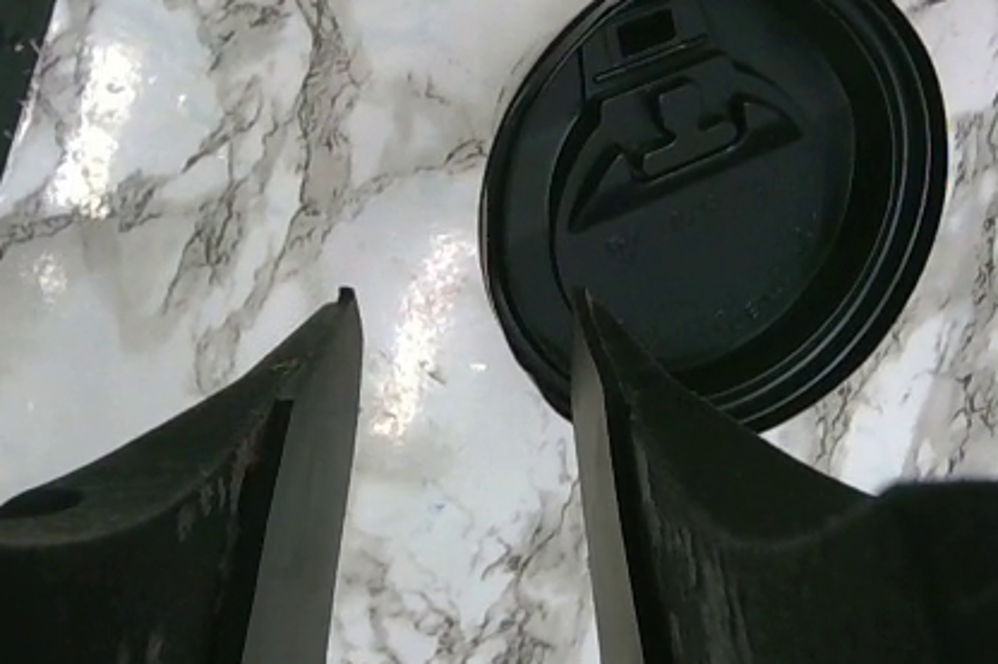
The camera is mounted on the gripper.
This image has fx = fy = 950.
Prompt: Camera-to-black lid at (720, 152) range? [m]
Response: 0.173 meters

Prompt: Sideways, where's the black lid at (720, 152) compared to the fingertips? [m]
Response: Right 0.047 meters

